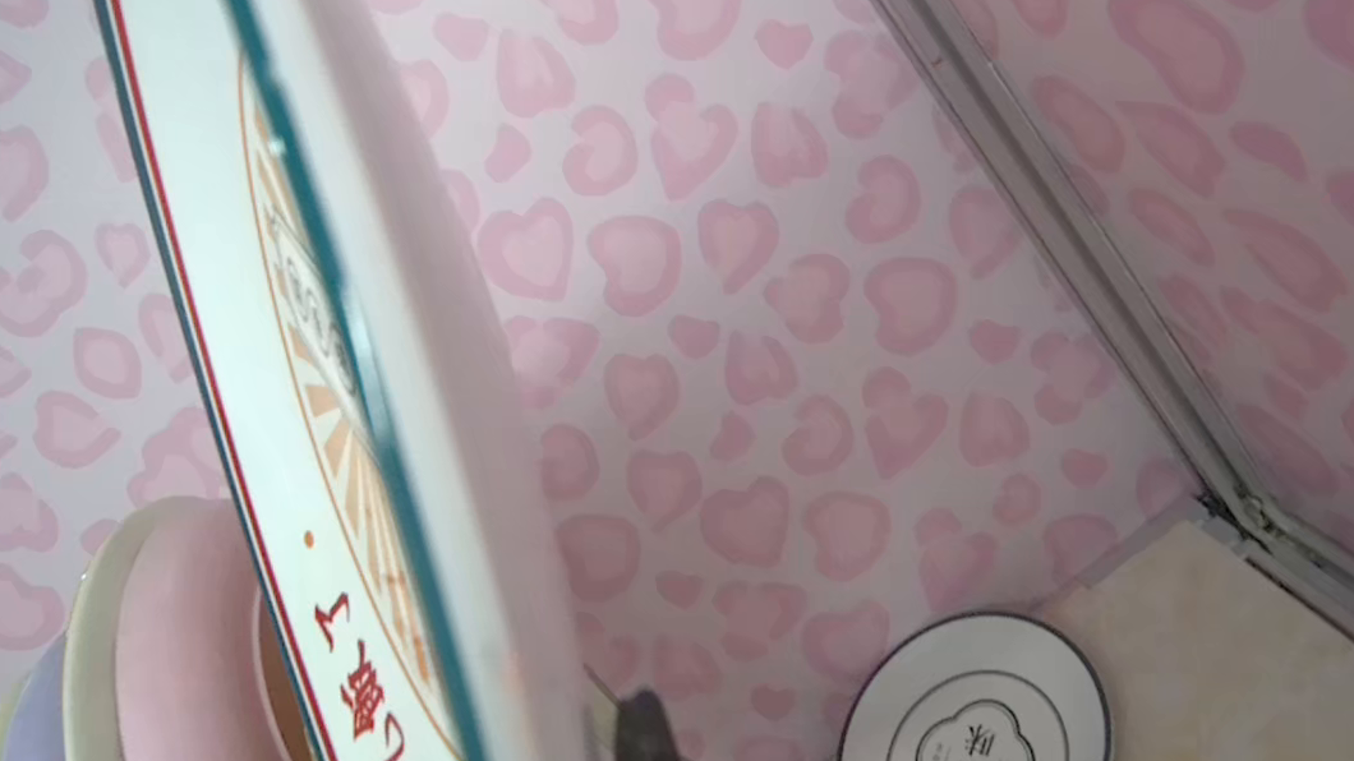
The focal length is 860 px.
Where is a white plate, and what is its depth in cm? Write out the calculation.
Pixel: (980, 719)
Edges: (839, 756), (1110, 756)
Apparent size = 1110 - 839 = 271 px
True size ≈ 18.4 cm
Depth = focal length × true size / apparent size = 860 × 18.4 / 271 = 58.4 cm
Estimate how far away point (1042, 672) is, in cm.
60.2
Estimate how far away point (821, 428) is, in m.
0.66
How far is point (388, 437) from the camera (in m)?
0.06
